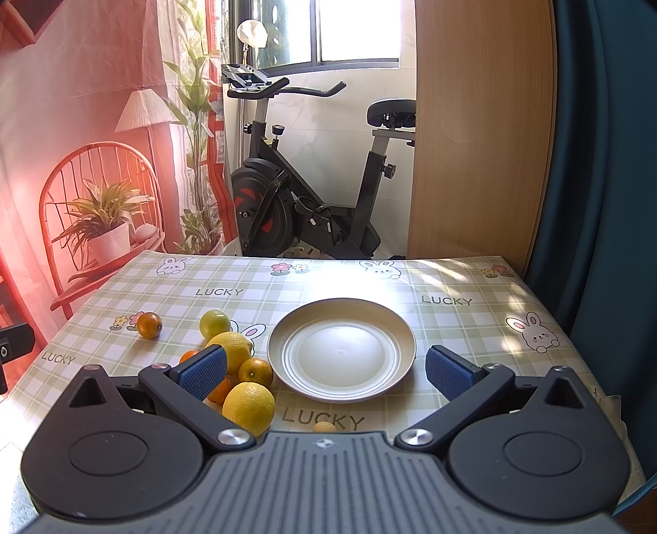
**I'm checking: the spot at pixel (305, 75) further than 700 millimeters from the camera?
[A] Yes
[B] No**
[A]

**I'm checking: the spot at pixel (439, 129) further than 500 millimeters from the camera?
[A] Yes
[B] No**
[A]

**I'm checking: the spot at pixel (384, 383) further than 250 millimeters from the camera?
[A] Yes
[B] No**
[A]

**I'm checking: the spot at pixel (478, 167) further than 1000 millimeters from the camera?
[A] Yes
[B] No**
[B]

